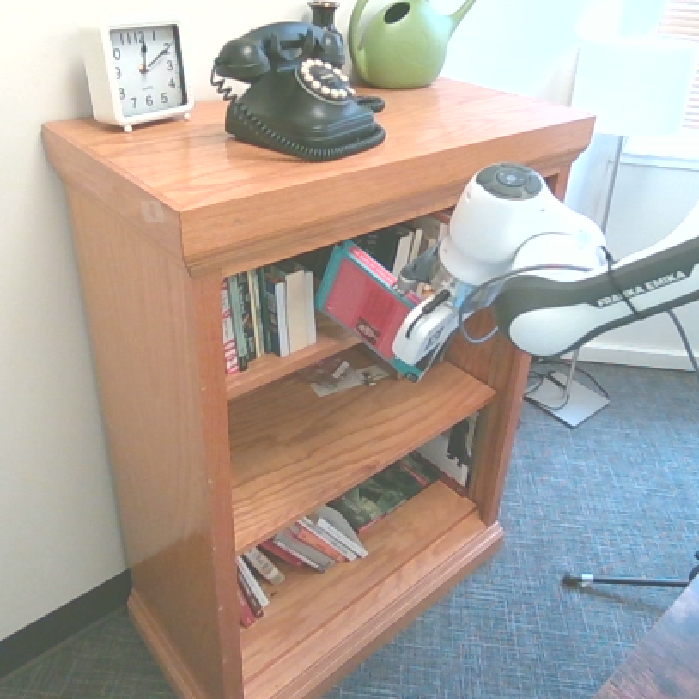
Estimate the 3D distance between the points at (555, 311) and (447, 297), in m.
0.175
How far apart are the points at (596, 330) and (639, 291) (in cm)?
6.2
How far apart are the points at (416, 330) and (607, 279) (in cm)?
24.6
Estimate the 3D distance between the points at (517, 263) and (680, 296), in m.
0.168
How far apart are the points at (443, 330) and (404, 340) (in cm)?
5.7
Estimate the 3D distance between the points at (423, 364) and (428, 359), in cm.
2.4
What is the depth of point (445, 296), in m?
0.839
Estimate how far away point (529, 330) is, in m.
0.704
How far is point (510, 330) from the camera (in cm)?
71.9
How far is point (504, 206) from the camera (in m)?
0.733
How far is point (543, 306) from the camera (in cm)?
68.9
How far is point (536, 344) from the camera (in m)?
0.712
